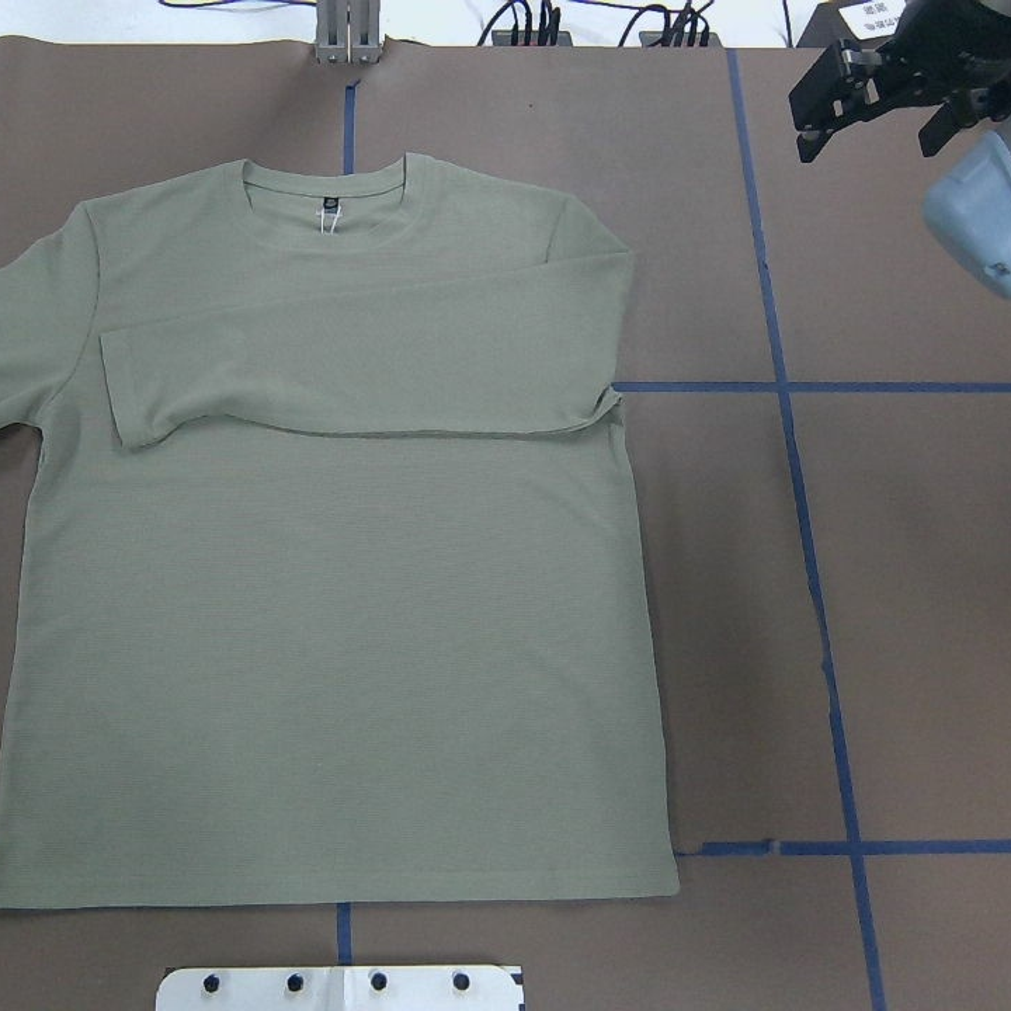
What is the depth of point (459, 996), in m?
0.709
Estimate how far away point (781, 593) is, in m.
0.830
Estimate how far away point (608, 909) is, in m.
0.743
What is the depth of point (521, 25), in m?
1.143
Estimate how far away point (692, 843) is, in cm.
76.0
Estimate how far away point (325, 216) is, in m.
0.959
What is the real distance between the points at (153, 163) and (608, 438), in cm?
52.5
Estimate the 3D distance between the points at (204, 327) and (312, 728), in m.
0.381
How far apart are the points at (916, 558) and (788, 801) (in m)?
0.248
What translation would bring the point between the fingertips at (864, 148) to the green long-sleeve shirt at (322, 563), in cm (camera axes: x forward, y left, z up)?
11.6, 40.2, -31.1
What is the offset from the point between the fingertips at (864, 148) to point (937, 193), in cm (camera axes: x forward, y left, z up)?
-21.3, 6.9, -10.1
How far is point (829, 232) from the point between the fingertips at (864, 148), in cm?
26.3
